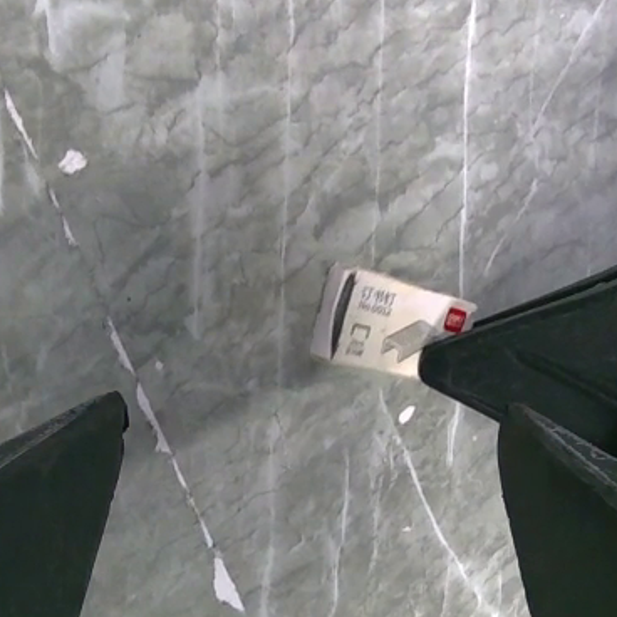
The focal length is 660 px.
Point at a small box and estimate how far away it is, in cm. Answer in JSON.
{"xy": [376, 322], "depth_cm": 21.7}
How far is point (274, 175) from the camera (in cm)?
20.6
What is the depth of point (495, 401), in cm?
21.1
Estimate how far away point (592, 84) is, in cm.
27.7
